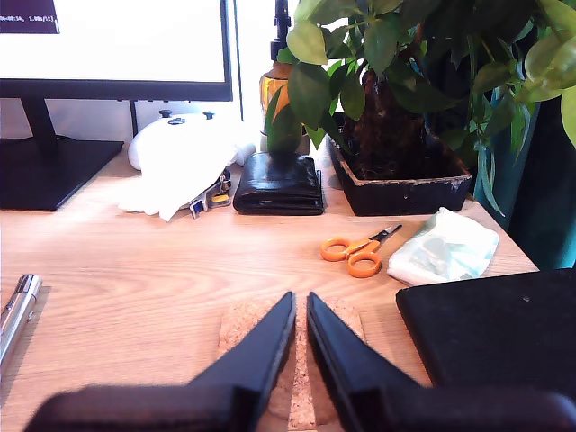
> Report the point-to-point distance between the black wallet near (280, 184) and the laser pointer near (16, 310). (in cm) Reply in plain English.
The straight-line distance between the black wallet near (280, 184) and the laser pointer near (16, 310) is 24.8 centimetres.
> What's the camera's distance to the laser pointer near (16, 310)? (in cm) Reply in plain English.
In camera coordinates, the laser pointer near (16, 310) has a depth of 28.8 centimetres.
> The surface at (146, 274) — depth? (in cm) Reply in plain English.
Relative to the camera, the surface at (146, 274) sits at a depth of 34.4 centimetres.
